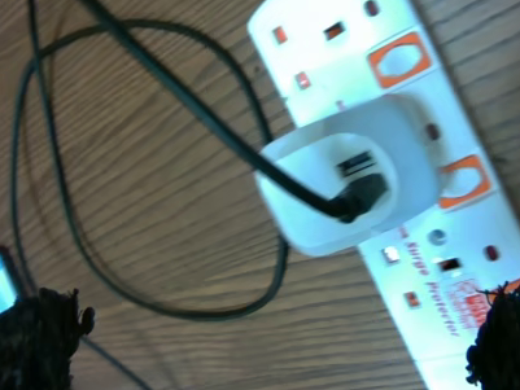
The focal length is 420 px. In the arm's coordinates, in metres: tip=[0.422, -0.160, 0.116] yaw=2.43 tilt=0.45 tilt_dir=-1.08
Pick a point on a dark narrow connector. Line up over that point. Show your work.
Dark narrow connector: at (363, 189)
Where the gripper would land: (356, 215)
Offset right in the picture ≈ 0.005 m
Offset up in the picture ≈ 0.013 m
Picture right, in the arm's axes = (cos(yaw), sin(yaw)) = (cos(2.43), sin(2.43)) = (-0.757, 0.653)
Picture up, in the arm's axes = (-sin(yaw), cos(yaw)) = (-0.653, -0.757)
Move = offset right × picture right + offset up × picture up = 0.005 × (-0.757, 0.653) + 0.013 × (-0.653, -0.757) = (-0.012, -0.007) m
Goal = tip + move = (0.422, -0.160) + (-0.012, -0.007) = (0.410, -0.167) m
Distance to move = √((-0.012)² + (-0.007)²) = 0.014 m
Lined up before the move (within 0.02 m)? 0.014 < 0.02, so yes
